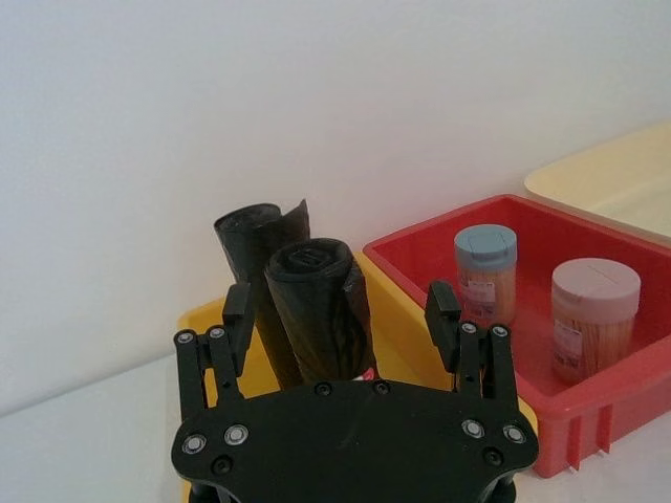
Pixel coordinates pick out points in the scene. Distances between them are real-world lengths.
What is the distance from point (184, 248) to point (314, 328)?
261mm

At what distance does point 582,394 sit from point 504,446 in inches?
5.86

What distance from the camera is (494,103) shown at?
0.468 m

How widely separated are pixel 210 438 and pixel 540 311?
349mm

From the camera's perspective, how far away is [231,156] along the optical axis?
39.9cm

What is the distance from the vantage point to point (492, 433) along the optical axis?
100 millimetres

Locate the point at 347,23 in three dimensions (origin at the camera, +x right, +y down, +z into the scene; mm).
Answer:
(11, -219, 385)

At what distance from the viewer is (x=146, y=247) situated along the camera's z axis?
15.98 inches

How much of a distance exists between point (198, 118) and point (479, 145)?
12.27 inches

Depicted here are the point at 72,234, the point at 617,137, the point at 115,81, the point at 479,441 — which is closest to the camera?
the point at 479,441

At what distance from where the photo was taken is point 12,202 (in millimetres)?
356

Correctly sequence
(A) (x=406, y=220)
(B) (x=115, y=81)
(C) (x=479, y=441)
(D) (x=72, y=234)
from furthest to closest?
(A) (x=406, y=220) → (D) (x=72, y=234) → (B) (x=115, y=81) → (C) (x=479, y=441)

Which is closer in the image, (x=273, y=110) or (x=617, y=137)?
(x=273, y=110)

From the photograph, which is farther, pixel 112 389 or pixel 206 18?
pixel 112 389

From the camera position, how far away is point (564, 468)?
0.810 feet

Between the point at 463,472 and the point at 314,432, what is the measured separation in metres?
0.035

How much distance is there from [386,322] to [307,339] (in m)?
0.169

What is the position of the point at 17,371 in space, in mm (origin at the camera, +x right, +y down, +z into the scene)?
(-320, 116, 410)

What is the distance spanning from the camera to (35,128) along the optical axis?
0.340 meters

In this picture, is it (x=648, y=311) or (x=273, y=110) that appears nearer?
(x=648, y=311)

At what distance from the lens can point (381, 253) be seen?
16.40 inches

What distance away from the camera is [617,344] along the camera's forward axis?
268 mm

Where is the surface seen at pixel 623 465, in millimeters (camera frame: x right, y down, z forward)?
(170, 124, 243)
